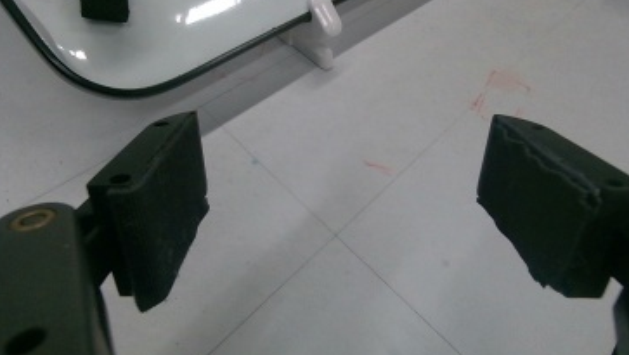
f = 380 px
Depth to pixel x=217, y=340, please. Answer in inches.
5.2
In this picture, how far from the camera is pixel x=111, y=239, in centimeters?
7.5
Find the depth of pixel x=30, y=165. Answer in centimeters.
15.8
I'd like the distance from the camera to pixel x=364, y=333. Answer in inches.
5.4
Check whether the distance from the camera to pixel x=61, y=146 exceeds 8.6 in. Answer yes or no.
no
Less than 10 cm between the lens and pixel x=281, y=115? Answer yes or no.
no
